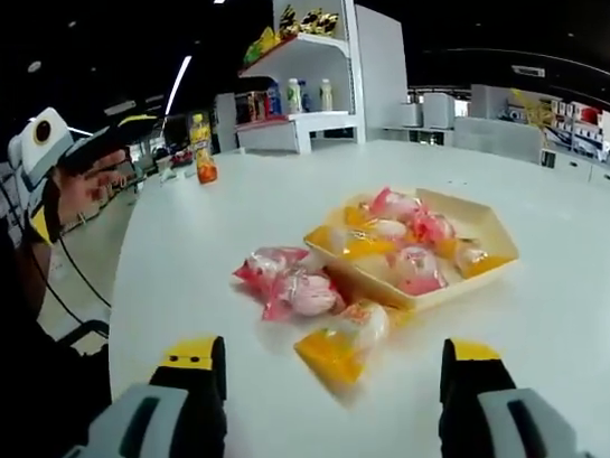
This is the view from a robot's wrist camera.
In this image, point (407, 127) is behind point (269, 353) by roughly 212 cm.
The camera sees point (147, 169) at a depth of 557 cm.
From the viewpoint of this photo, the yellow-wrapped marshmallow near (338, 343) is 13 cm away.
